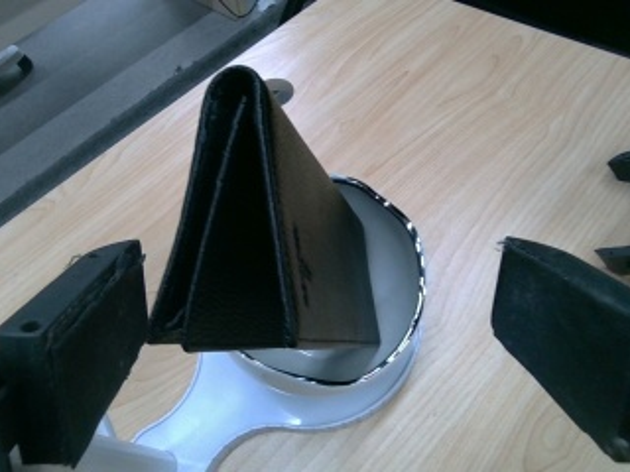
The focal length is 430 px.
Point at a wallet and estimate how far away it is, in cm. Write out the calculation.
Pixel: (264, 288)
Edge pixels: (256, 73), (264, 346)
Apparent size = √((264 − 256)² + (346 − 73)²) = 273 px
Actual size ≈ 9.6 cm
Distance from the camera = focal length × actual size ÷ apparent size = 430 × 9.6 ÷ 273 = 15.1 cm
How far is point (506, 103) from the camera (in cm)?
41.4
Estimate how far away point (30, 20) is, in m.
1.121
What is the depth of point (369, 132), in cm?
42.2
